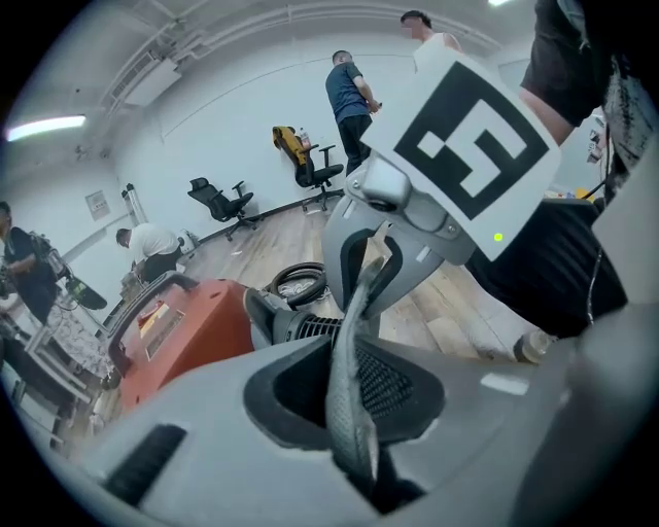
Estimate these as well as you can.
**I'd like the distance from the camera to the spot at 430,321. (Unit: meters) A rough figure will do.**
0.48 m

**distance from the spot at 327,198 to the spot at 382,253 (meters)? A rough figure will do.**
1.71 m

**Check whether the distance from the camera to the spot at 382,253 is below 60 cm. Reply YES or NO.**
NO

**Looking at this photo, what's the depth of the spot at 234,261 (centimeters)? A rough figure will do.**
134 cm

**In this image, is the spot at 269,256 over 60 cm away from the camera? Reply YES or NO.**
YES

